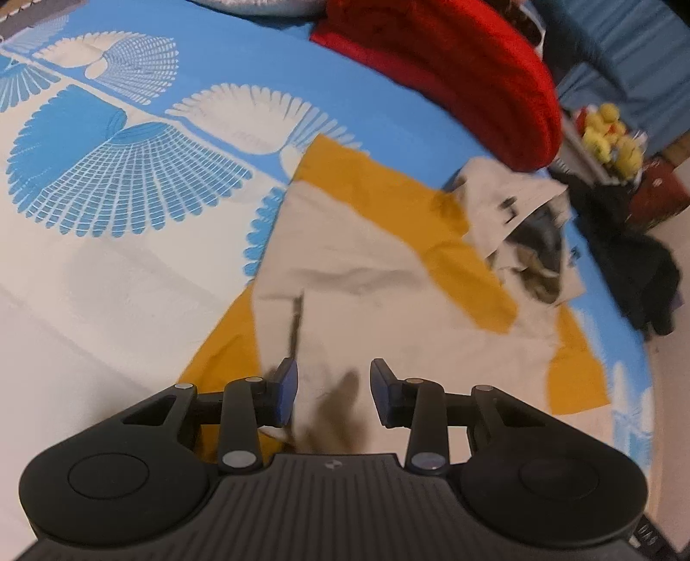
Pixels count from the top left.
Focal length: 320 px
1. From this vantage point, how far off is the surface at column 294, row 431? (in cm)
about 18.1 centimetres
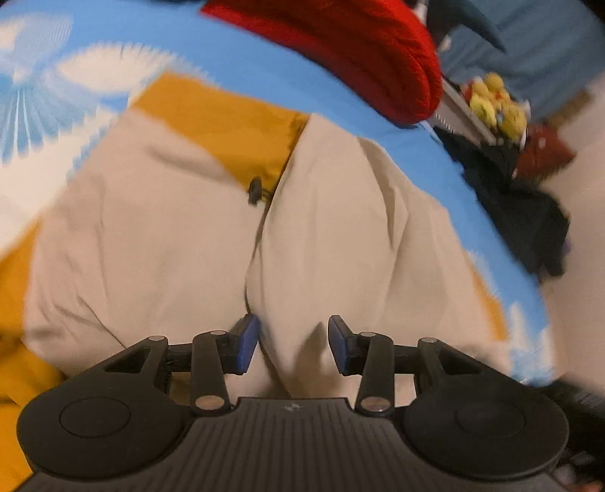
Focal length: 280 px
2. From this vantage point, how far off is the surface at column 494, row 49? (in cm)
about 111.0 centimetres
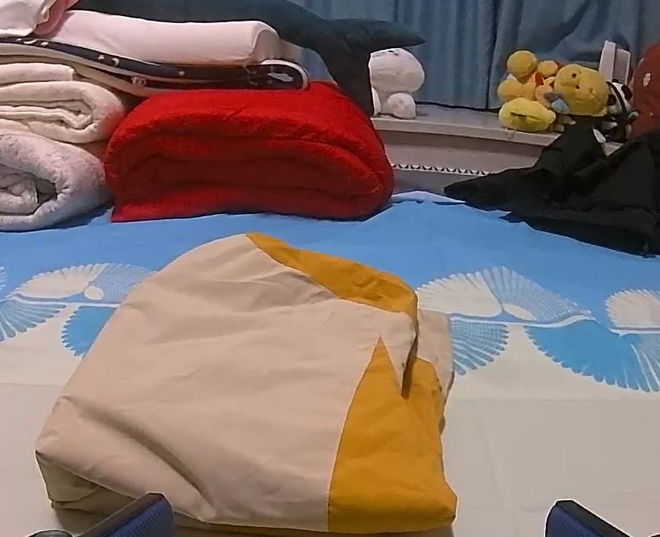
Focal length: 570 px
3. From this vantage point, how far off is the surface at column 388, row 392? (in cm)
about 46.0 centimetres
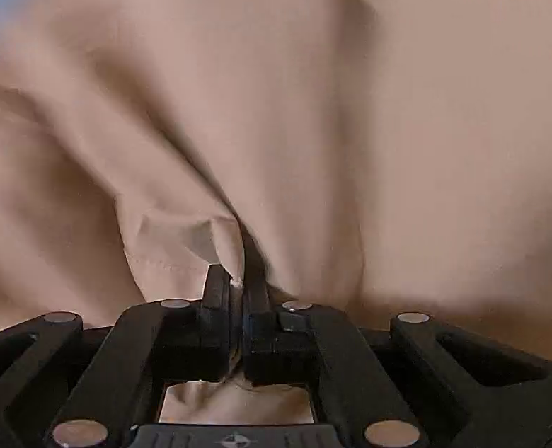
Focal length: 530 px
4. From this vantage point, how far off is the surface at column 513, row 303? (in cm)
about 13.7 centimetres
